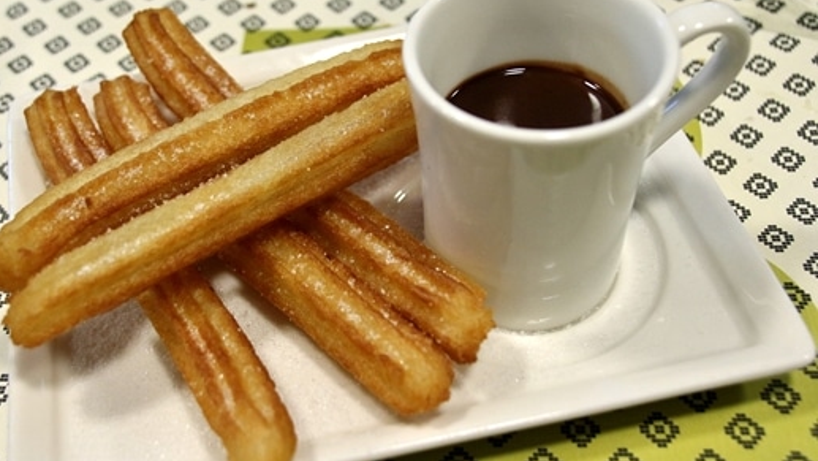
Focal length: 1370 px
Not the length, the width: how wide is the mug handle at (x=712, y=70)? Reply in plain English.
Answer:
Approximately 0.9 inches.
How far is the mug rim at (x=543, y=133) from me, looking through this camera? Reply in plain English.
Answer:
It's 12.8 inches away.
